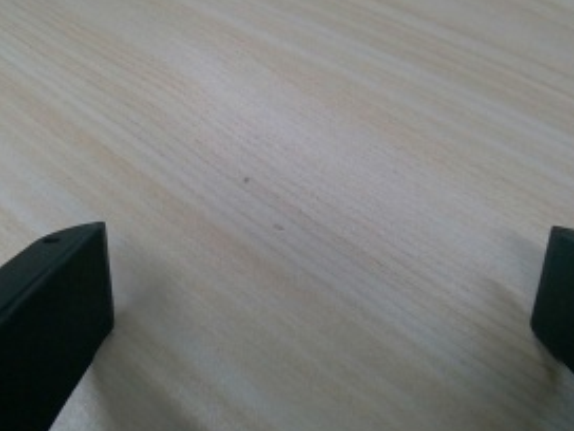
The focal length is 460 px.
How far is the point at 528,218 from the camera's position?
0.372 feet

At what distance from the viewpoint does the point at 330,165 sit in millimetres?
118

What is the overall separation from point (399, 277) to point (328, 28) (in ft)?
0.264

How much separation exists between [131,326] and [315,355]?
4.0cm

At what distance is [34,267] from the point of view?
0.066 m

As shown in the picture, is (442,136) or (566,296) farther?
(442,136)

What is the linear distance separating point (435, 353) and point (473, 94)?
7.4 centimetres

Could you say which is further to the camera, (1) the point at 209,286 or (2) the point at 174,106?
(2) the point at 174,106

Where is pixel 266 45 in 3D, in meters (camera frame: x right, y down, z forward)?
(-0.006, -0.051, 0.136)

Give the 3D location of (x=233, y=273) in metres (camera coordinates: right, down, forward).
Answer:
(-0.012, 0.013, 0.106)

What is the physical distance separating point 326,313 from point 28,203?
0.077m

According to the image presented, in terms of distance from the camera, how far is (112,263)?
0.106 m

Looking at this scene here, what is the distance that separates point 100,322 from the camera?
0.082 metres

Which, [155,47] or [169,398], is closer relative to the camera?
[169,398]

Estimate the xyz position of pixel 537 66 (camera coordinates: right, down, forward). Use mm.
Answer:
(73, -44, 135)

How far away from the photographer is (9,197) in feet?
0.369

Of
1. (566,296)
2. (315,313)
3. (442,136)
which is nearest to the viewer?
(566,296)

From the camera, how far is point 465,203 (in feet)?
0.376

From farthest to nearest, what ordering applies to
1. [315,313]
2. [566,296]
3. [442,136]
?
[442,136]
[315,313]
[566,296]

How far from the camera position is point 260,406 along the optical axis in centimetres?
9.4

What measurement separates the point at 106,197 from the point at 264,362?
56 millimetres

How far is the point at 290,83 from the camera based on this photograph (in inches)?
5.12

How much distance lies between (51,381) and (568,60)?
0.153 metres
